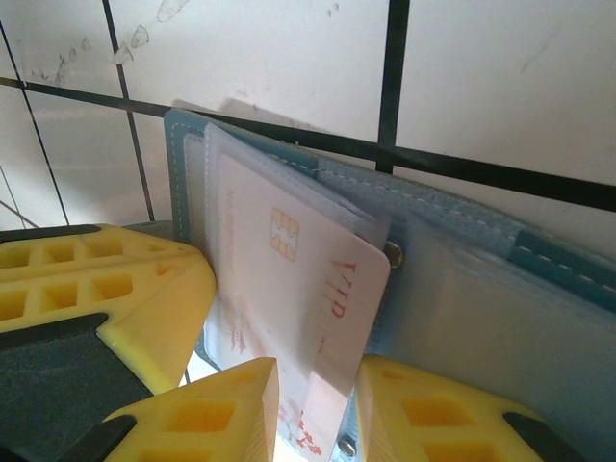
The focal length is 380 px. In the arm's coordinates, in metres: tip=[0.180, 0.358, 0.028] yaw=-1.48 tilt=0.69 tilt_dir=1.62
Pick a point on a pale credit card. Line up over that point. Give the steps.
Pale credit card: pixel (290, 279)
Going straight down, the gripper lands at: (325, 366)
Error right in the picture: about -0.013 m
Error up in the picture: about 0.020 m
Picture right, in the arm's axes = (cos(yaw), sin(yaw)) = (cos(-1.48), sin(-1.48)) = (0.091, -0.996)
Picture up, in the arm's axes = (-sin(yaw), cos(yaw)) = (0.996, 0.091)
Move = error right * picture right + error up * picture up = -0.013 * (0.091, -0.996) + 0.020 * (0.996, 0.091) = (0.019, 0.015) m
New position = tip + move = (0.180, 0.358) + (0.019, 0.015) = (0.199, 0.373) m
Length of the move = sqrt(0.019^2 + 0.015^2) = 0.024 m
Lined up already (within 0.02 m)? 0.024 >= 0.02, so no
